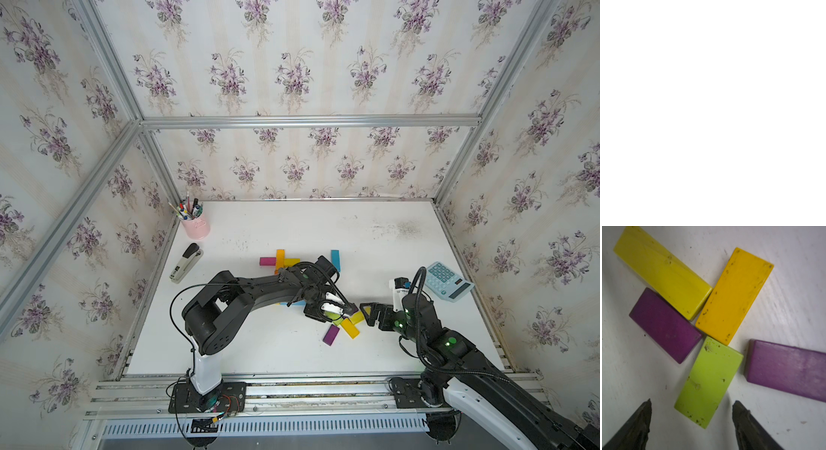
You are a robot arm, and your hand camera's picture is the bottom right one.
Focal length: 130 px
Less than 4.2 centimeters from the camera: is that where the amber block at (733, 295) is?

No.

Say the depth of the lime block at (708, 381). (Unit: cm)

About 9.8 centimeters.

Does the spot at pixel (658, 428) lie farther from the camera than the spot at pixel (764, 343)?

Yes.

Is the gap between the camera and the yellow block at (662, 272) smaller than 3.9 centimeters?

No.

